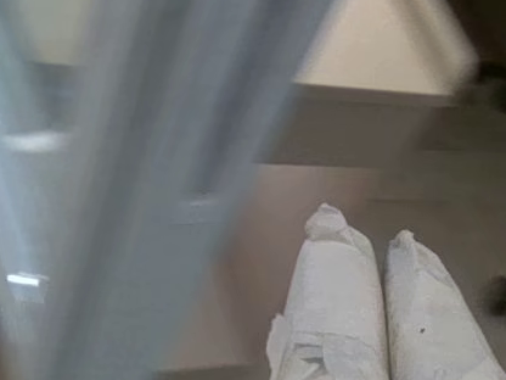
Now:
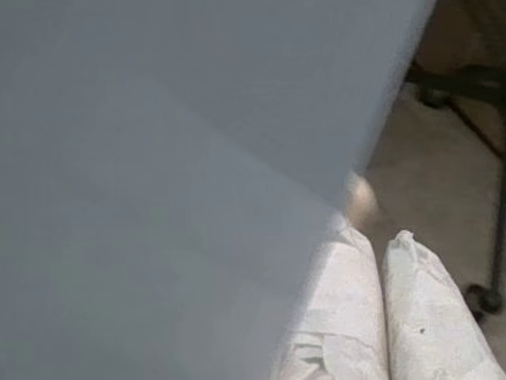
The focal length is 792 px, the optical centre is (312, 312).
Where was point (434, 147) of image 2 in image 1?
[501, 149]
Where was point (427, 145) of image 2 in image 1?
[495, 145]
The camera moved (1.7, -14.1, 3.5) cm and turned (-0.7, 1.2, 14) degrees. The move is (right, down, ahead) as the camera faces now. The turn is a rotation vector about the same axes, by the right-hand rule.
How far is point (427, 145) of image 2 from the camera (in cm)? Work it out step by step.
In image 1: (495, 145)
Lens distortion: small
With the camera's turn undone = (495, 145) rotated by (0.7, -1.2, -14) degrees = (431, 98)
Parallax in y = 98 − 145 = -47 px
Pixels from centre = 98 − 312 = -214 px
Depth = (focal length × move down − pixels from centre × move ahead) ÷ parallax = (792 × (-14.1) − (-214) × 3.5) ÷ (-47) = (-11167.2 − (-749)) ÷ (-47) = -10418.2 ÷ (-47) = 221.7 cm
